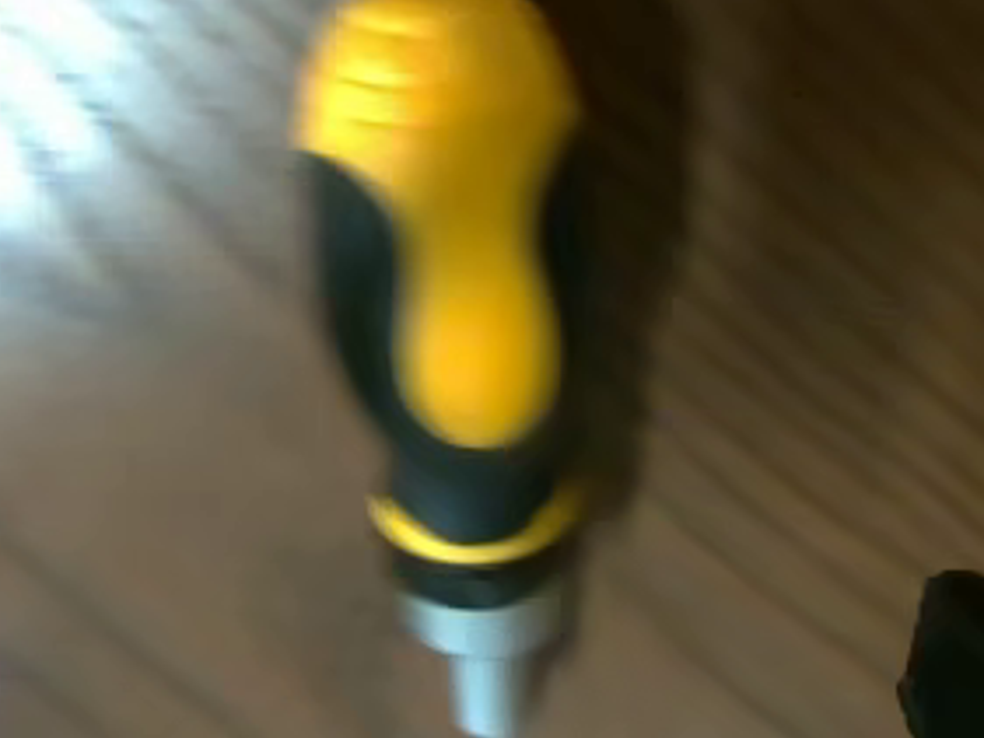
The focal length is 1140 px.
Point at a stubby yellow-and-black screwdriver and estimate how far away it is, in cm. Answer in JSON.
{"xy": [435, 120], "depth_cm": 10.7}
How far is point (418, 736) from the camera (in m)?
0.185
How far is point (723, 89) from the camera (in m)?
0.129
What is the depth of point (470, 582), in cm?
13.6
